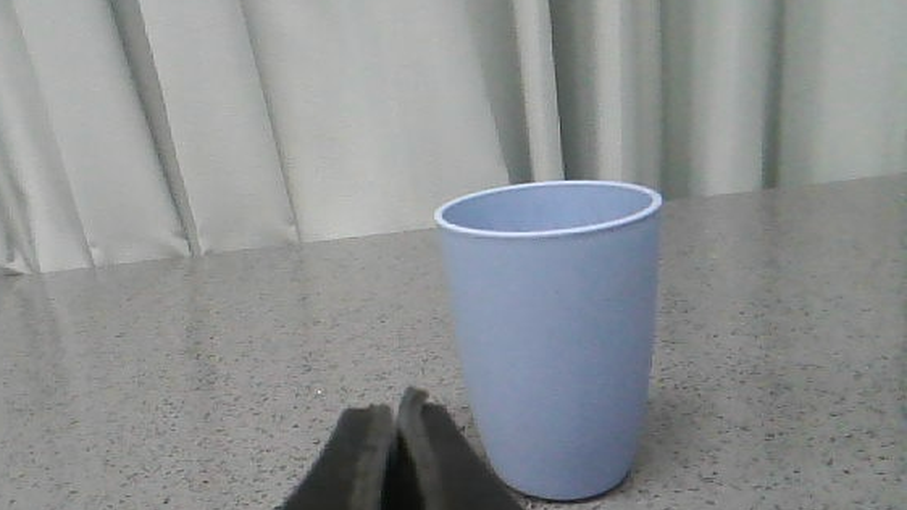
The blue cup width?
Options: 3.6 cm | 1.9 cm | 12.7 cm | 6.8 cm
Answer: 6.8 cm
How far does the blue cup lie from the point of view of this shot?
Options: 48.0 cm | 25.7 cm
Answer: 25.7 cm
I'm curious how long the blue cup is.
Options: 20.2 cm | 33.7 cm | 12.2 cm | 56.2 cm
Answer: 12.2 cm
